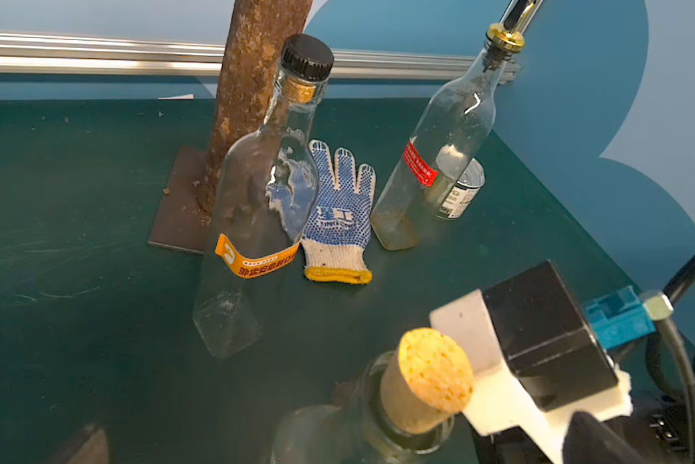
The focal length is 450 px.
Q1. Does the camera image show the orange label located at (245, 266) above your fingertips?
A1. yes

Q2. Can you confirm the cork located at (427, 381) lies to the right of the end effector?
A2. yes

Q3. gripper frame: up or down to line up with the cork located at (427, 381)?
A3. down

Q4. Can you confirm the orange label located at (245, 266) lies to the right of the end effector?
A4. no

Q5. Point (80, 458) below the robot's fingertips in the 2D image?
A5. yes

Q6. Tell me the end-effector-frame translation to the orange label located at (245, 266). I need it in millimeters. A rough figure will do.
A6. left by 62 mm, down by 106 mm, forward by 184 mm

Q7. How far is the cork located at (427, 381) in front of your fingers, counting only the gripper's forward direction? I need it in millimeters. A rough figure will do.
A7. 33 mm

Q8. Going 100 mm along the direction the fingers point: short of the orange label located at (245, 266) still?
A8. yes

